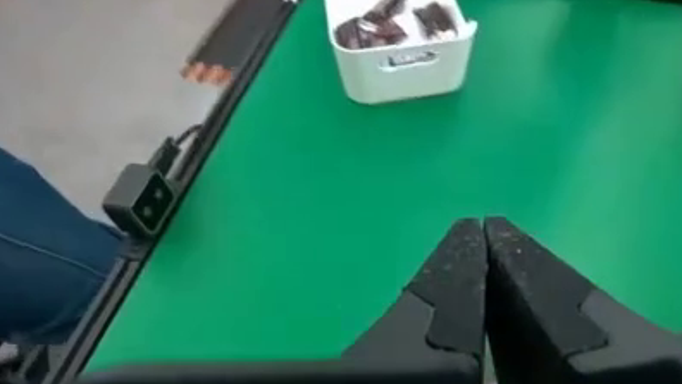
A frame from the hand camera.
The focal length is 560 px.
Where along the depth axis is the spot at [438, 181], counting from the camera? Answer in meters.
It's about 0.515 m away.
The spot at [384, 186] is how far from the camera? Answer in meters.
Close to 0.518 m.
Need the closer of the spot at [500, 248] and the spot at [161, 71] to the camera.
Pretty sure it's the spot at [500, 248].
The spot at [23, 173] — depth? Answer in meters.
About 0.711 m from the camera.
